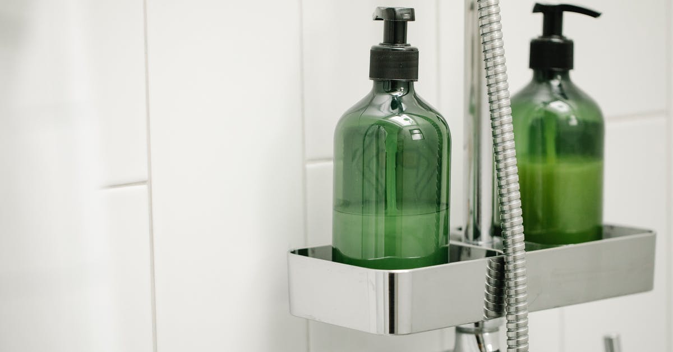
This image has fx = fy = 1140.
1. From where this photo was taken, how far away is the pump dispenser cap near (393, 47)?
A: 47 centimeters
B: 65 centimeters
B
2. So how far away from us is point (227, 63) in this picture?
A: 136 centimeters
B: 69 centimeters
B
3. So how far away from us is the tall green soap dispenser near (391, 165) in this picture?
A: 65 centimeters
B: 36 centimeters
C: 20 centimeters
A
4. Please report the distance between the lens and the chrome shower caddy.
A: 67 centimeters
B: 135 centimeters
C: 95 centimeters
A
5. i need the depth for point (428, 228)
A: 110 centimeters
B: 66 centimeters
B
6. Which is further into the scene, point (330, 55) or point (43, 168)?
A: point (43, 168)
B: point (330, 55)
B
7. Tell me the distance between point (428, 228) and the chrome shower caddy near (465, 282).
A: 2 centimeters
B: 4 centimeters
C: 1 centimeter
B
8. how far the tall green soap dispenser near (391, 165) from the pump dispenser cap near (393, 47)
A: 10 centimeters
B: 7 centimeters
B
